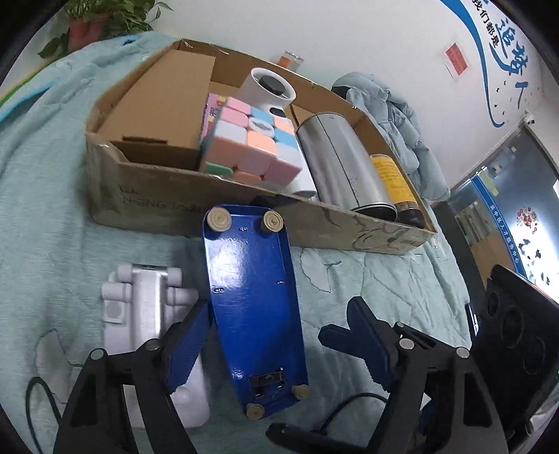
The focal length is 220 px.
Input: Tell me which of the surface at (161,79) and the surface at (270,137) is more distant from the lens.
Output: surface at (161,79)
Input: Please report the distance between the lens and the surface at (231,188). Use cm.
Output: 12.3
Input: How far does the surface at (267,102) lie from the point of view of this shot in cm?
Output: 18.1
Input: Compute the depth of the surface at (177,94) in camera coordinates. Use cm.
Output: 14.4
